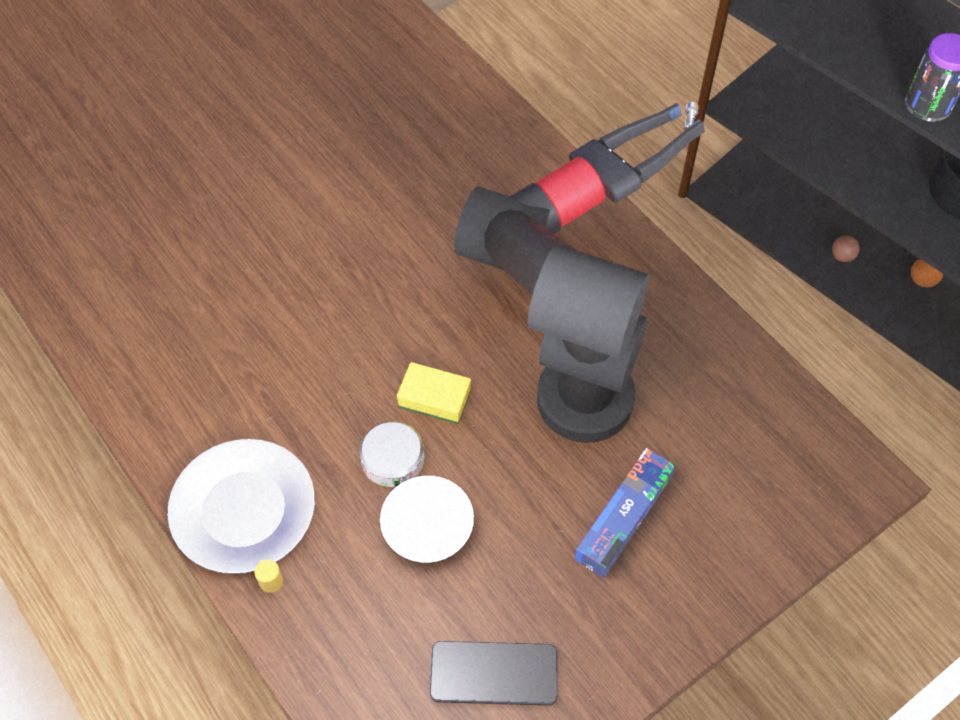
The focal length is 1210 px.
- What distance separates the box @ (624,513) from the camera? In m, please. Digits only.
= 1.5
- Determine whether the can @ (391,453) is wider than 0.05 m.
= yes
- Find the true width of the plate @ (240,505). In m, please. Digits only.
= 0.2
